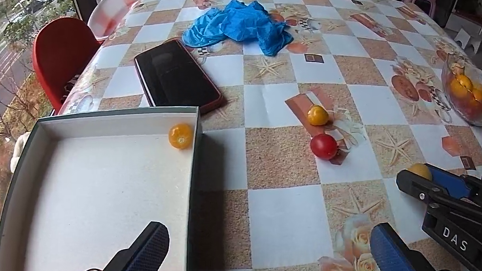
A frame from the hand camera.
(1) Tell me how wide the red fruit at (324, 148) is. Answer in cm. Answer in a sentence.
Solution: That'd be about 2.5 cm.
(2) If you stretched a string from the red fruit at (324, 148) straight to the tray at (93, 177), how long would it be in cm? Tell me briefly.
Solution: Just about 22.2 cm.
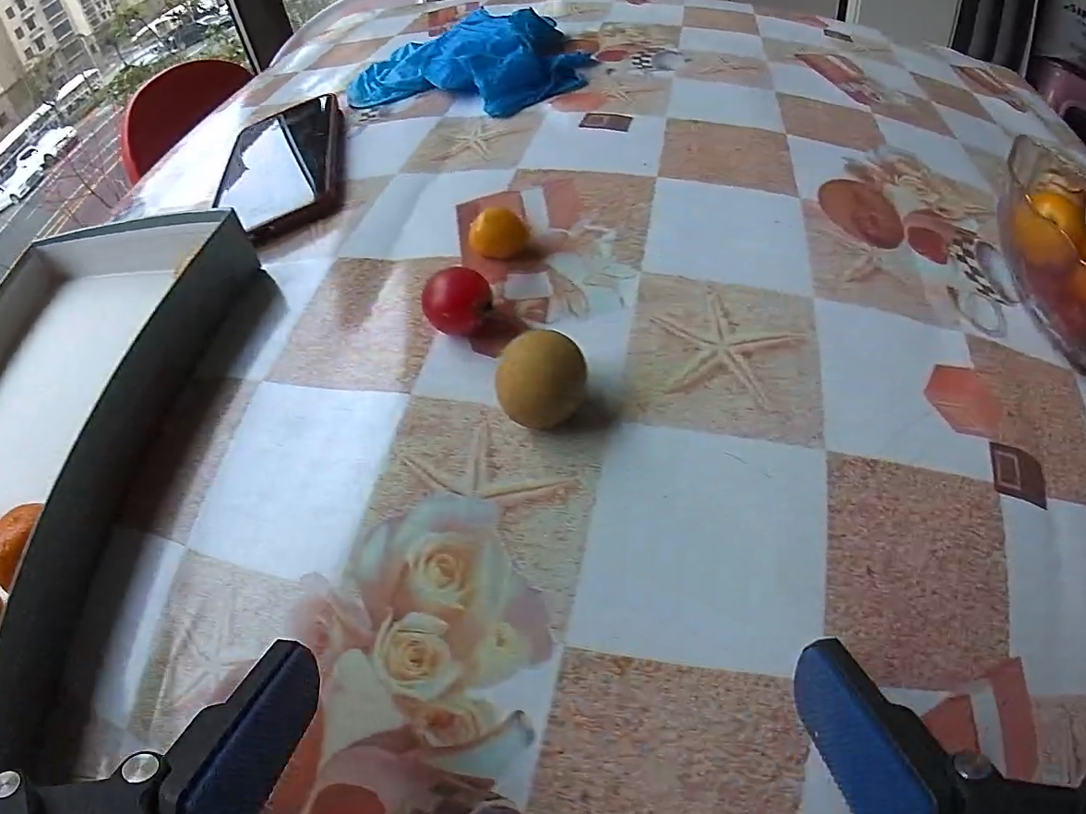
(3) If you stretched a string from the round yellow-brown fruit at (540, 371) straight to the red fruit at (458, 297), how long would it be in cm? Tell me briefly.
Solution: Just about 4.5 cm.
